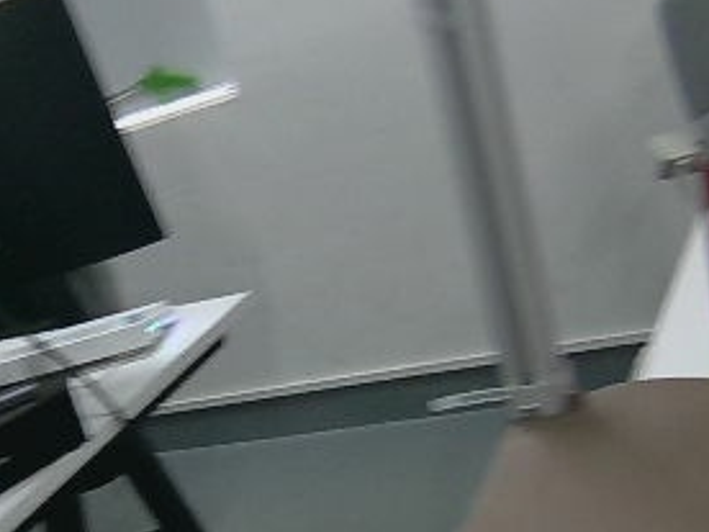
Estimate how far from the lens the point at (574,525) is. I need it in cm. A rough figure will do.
59 cm.
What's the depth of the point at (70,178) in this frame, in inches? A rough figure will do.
49 in.
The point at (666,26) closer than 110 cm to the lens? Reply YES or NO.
NO.
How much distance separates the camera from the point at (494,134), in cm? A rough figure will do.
72 cm.
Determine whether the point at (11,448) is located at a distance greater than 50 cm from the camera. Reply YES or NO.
YES.
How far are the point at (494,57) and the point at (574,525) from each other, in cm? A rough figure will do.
29 cm.
